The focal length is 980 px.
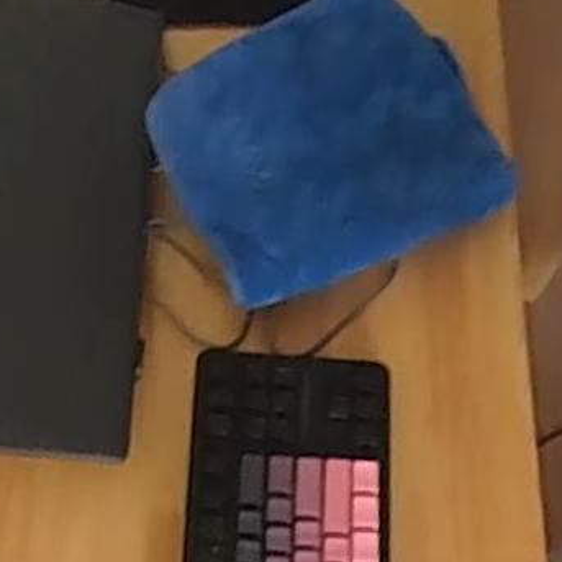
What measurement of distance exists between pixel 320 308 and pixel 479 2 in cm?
29.5

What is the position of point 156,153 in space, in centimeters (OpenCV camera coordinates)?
(-9.3, -9.4, 73.4)

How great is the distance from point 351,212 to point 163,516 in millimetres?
249

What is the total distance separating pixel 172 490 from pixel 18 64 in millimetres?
347

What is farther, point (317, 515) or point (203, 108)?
point (203, 108)

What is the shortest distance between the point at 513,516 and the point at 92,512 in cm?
28.6

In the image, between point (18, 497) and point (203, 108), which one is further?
point (203, 108)

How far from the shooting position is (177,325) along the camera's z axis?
70.8cm

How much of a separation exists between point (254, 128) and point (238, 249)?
91 mm

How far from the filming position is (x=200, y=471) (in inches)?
24.71

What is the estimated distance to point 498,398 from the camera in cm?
69.9

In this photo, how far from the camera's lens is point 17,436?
66.1cm

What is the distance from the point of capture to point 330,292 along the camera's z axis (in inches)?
27.25

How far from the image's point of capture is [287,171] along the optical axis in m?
0.703

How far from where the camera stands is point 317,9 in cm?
75.7

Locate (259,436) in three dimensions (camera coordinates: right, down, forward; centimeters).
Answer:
(-1.4, 10.4, 64.3)

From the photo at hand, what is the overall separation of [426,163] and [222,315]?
0.183 meters

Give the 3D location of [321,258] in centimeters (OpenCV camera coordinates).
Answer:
(2.8, -1.5, 68.1)

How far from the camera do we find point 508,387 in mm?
709

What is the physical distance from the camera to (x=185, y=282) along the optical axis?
0.719 metres

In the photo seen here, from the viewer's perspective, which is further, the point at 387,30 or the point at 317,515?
the point at 387,30
